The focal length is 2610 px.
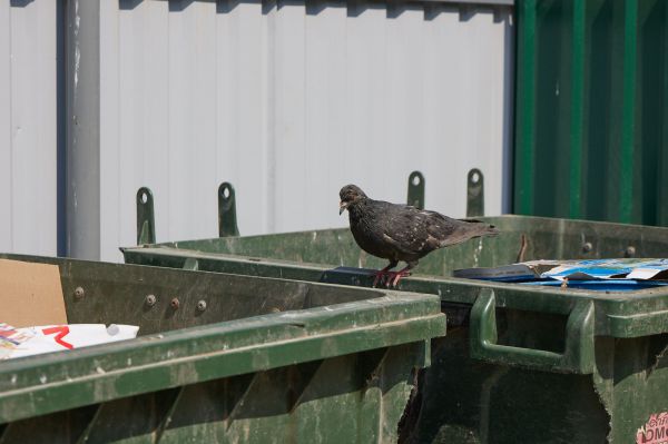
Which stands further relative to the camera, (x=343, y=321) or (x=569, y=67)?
(x=569, y=67)

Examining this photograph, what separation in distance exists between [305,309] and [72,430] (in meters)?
1.30

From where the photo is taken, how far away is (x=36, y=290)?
7.38 meters

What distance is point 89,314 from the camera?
24.2 feet

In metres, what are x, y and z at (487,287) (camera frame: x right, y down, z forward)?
(0.41, 0.17, 6.91)

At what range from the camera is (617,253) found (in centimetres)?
1049

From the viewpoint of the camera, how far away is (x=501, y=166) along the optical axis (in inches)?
562

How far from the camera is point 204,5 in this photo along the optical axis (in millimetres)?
11531

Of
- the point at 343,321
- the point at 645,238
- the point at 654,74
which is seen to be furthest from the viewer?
the point at 654,74

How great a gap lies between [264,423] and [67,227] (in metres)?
5.17

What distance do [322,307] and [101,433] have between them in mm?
1067

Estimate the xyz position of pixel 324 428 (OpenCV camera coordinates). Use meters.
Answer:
(-0.02, 0.45, 5.71)

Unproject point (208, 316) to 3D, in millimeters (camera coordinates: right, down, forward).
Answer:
(-330, 249, 6859)

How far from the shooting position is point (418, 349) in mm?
6102

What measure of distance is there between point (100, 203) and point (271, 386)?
5495mm

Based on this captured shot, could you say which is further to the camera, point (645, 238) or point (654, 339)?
point (645, 238)

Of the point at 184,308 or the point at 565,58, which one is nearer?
the point at 184,308

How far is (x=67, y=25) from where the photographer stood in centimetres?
1047

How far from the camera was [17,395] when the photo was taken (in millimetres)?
4383

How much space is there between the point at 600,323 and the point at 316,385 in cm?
114

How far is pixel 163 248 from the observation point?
8516 mm

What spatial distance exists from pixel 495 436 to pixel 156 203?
14.1ft

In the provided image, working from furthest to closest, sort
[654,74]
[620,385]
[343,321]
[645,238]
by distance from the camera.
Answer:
1. [654,74]
2. [645,238]
3. [620,385]
4. [343,321]
